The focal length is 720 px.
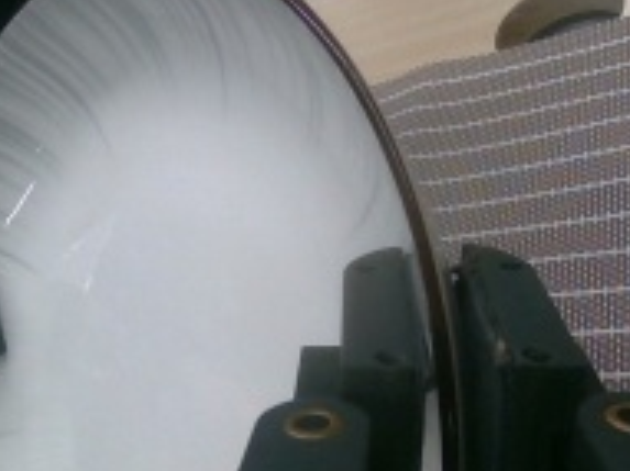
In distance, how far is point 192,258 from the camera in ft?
0.617

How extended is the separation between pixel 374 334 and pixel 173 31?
0.382 feet

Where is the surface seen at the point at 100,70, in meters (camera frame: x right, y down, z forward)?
(-0.054, -0.042, 0.186)

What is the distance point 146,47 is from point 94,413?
0.323 feet

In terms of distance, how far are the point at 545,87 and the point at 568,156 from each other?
0.037m

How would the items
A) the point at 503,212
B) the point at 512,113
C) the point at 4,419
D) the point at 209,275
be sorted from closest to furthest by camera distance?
the point at 209,275, the point at 4,419, the point at 503,212, the point at 512,113

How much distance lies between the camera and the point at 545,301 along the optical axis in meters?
0.085

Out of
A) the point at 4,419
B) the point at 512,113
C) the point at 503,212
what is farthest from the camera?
the point at 512,113

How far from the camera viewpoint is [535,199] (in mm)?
228

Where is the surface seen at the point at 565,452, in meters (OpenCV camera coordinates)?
(0.025, 0.022, 0.070)

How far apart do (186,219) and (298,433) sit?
0.128m

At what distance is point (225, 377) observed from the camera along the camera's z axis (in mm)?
179

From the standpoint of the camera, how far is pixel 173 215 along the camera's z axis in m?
0.191

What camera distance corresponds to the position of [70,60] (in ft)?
0.611

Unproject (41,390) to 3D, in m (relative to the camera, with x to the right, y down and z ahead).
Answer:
(-0.076, 0.043, 0.204)

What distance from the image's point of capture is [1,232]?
0.672ft

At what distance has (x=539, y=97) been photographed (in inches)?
10.02

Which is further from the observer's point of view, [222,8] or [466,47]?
[466,47]

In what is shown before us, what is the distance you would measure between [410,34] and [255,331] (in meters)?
0.195

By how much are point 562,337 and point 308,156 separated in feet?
0.289

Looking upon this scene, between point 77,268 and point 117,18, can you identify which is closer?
point 117,18

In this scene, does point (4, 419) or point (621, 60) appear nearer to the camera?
point (4, 419)

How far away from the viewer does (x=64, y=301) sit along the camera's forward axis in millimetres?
204
